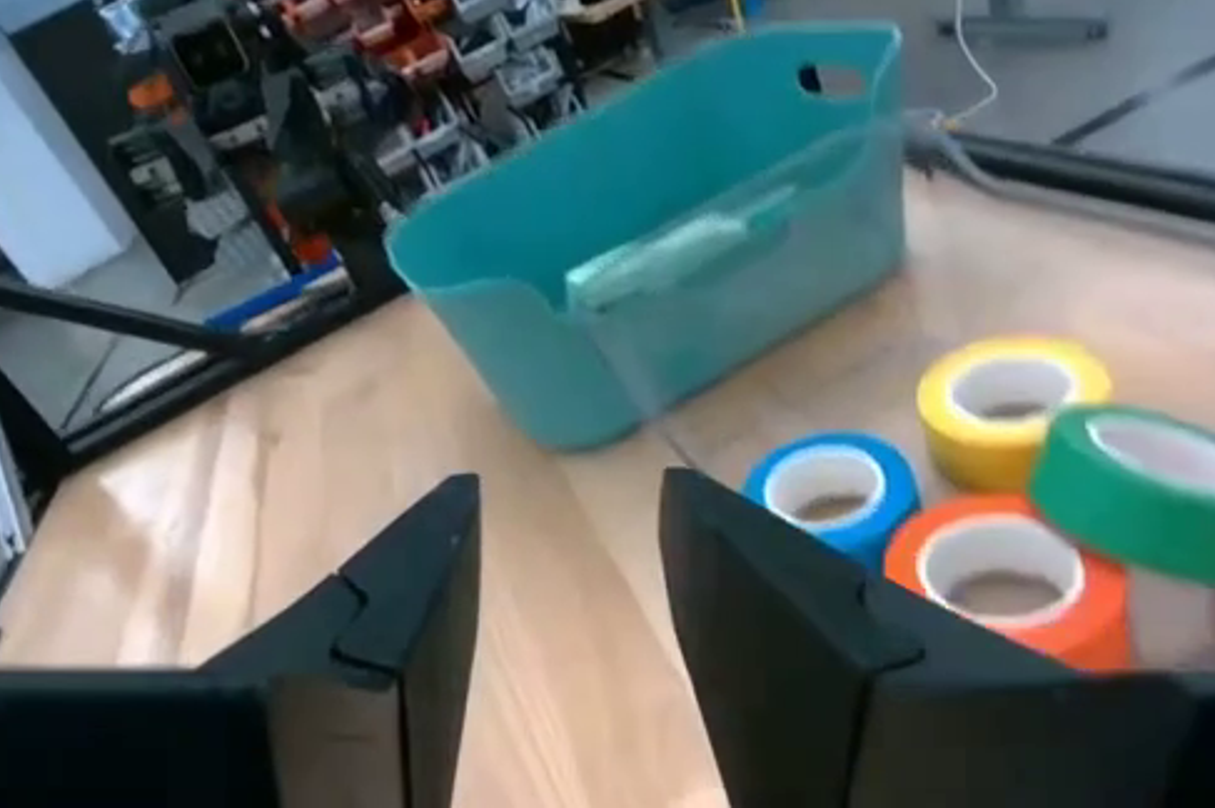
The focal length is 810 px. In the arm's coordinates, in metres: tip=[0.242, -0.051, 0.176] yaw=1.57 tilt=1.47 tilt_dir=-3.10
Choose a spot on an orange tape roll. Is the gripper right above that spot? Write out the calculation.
Orange tape roll: pixel (976, 542)
Spot straight below the gripper: below the image
Gap right in the image ≈ 0.089 m
Gap up in the image ≈ 0.119 m
Image right, in the arm's axes = (cos(yaw), sin(yaw)) = (cos(1.57), sin(1.57)) = (0.001, 1.000)
Image up, in the arm's axes = (-sin(yaw), cos(yaw)) = (-1.000, 0.001)
Move = gap right × image right + gap up × image up = 0.089 × (0.001, 1.000) + 0.119 × (-1.000, 0.001) = (-0.119, 0.089) m
Goal = tip + move = (0.242, -0.051) + (-0.119, 0.089) = (0.123, 0.038) m
Length of the move = √((-0.119)² + 0.089²) = 0.149 m
Lined up (within 0.02 m)? 0.149 ≥ 0.02, so no
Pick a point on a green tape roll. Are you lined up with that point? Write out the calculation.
Green tape roll: pixel (1148, 487)
Spot straight below the gripper: below the image
Gap right in the image ≈ 0.125 m
Gap up in the image ≈ 0.089 m
Image right, in the arm's axes = (cos(yaw), sin(yaw)) = (cos(1.57), sin(1.57)) = (0.001, 1.000)
Image up, in the arm's axes = (-sin(yaw), cos(yaw)) = (-1.000, 0.001)
Move = gap right × image right + gap up × image up = 0.125 × (0.001, 1.000) + 0.089 × (-1.000, 0.001) = (-0.089, 0.125) m
Goal = tip + move = (0.242, -0.051) + (-0.089, 0.125) = (0.153, 0.074) m
Length of the move = √((-0.089)² + 0.125²) = 0.153 m
Lined up (within 0.02 m)? 0.153 ≥ 0.02, so no
